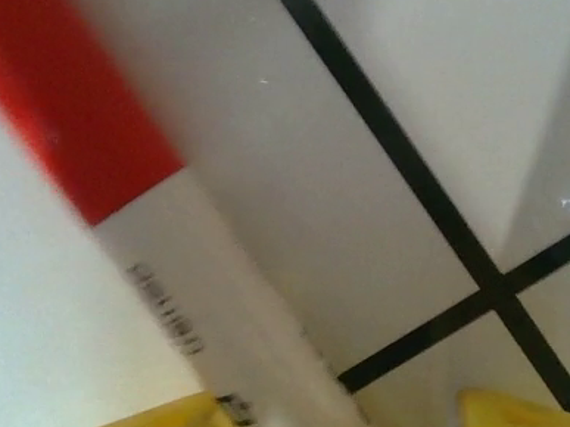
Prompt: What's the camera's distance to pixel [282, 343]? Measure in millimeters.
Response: 86 mm

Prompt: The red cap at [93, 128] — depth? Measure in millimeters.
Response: 77 mm

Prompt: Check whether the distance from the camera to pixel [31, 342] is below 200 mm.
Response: yes

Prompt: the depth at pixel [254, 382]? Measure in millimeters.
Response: 84 mm

